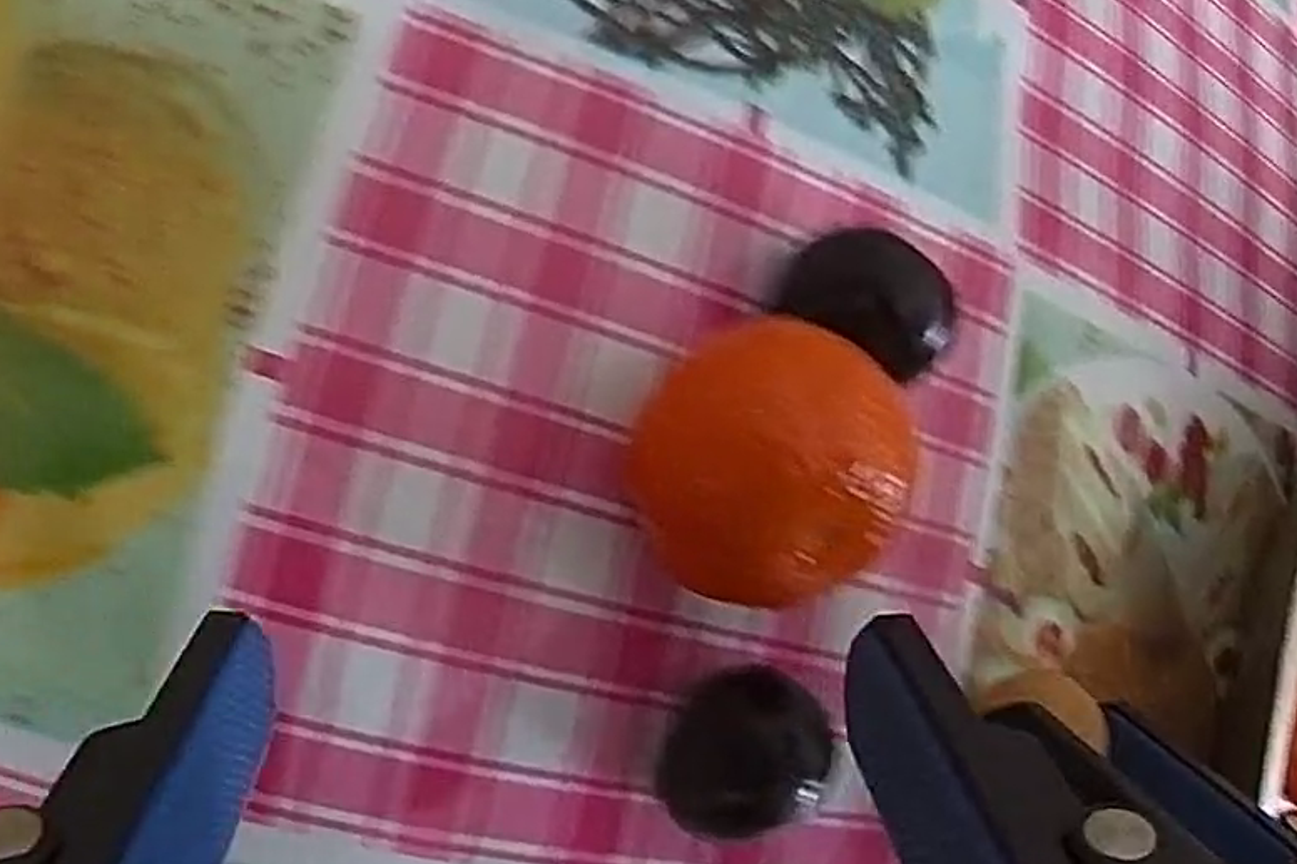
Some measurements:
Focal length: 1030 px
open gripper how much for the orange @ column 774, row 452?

39 mm

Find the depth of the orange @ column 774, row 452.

126 mm

